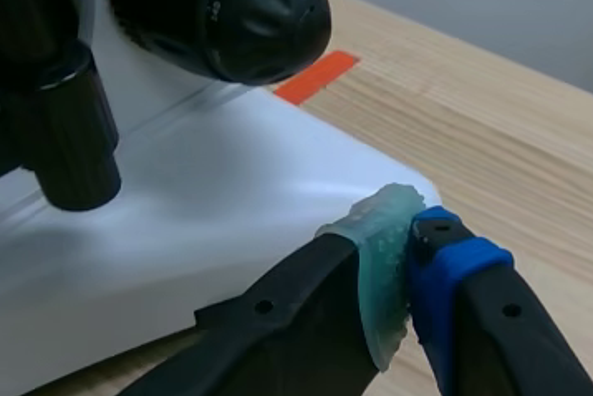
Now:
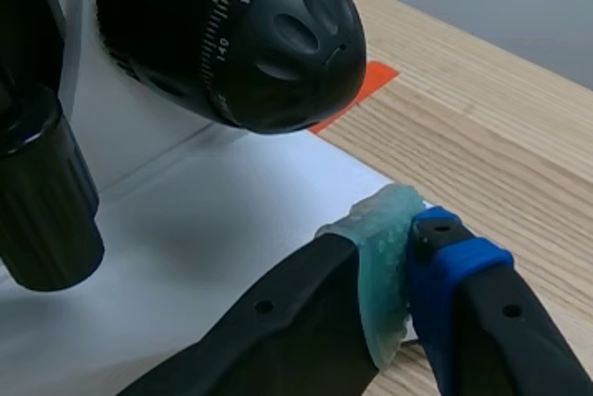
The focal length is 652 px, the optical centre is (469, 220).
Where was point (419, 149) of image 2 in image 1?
[382, 124]
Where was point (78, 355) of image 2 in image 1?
[97, 280]
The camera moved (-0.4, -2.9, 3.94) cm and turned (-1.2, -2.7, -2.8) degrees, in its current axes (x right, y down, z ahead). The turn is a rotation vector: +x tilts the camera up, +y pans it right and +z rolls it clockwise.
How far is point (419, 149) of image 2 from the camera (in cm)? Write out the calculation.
Match in image 1: (382, 124)
Lens distortion: small
Without the rotation = (382, 124) rotated by (1.2, 2.7, 2.8) degrees = (418, 107)
Parallax in y = 107 − 149 = -42 px
Pixels from centre = 107 − 220 = -113 px
Depth = (focal length × move down − pixels from centre × move ahead) ÷ parallax = (652 × (-2.9) − (-113) × 3.94) ÷ (-42) = (-1890.8 − (-445.22)) ÷ (-42) = -1445.58 ÷ (-42) = 34.4 cm
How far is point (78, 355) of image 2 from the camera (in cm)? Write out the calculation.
Match in image 1: (97, 280)
Lens distortion: too large to triangulate
Estimated depth ≈ 18.3 cm
